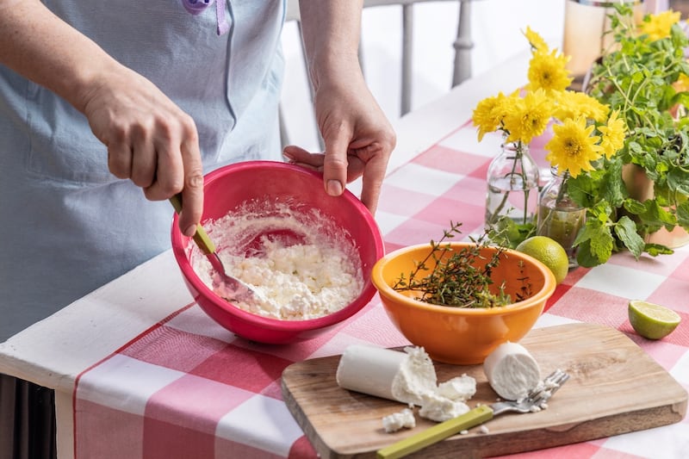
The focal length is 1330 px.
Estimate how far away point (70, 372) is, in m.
1.404
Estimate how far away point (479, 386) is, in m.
1.369
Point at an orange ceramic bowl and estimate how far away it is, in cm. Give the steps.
Pixel: (459, 321)
Edge pixels: (383, 306), (543, 306)
Span in the image = 543 - 383 = 160 px
Physical span ~ 16.6 cm
Distance from the camera = focal length * physical span / span in the image = 1330 * 16.6 / 160 = 138.0 cm
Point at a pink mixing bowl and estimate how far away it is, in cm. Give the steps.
Pixel: (299, 197)
Edge pixels: (178, 264), (375, 221)
Span in the image = sqrt((375 - 178)**2 + (264 - 221)**2) = 202 px
Physical span ~ 23.5 cm
Distance from the camera = focal length * physical span / span in the image = 1330 * 23.5 / 202 = 154.7 cm
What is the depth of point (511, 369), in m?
1.340
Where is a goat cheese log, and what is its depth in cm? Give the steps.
Pixel: (387, 373)
Edge pixels: (338, 365), (437, 380)
Span in the image = sqrt((437 - 338)**2 + (380 - 365)**2) = 100 px
Physical span ~ 10.0 cm
Distance from the camera = focal length * physical span / span in the image = 1330 * 10.0 / 100 = 133.0 cm
